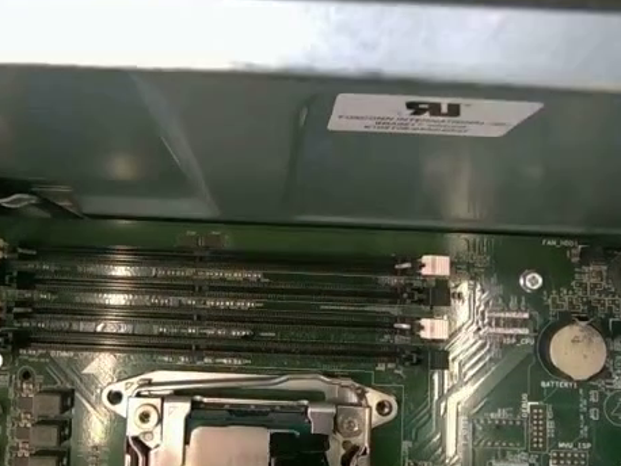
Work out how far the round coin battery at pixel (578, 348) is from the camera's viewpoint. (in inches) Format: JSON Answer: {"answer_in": 7.3}
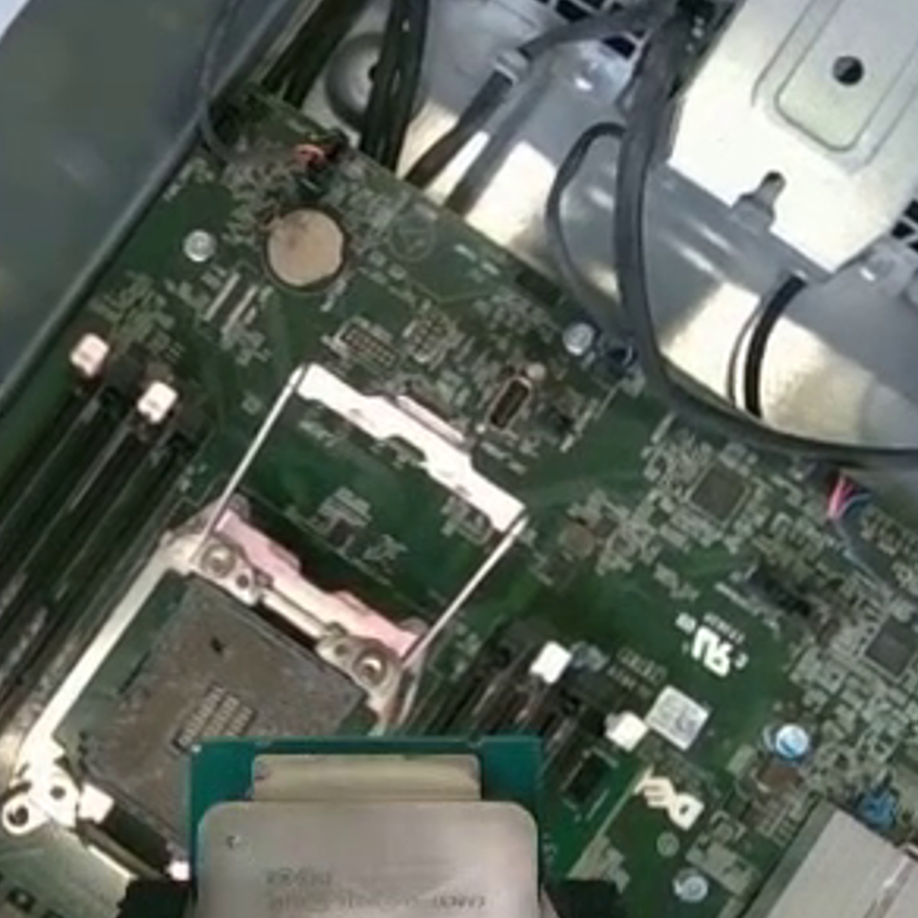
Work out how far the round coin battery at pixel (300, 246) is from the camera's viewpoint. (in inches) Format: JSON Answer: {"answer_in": 12.6}
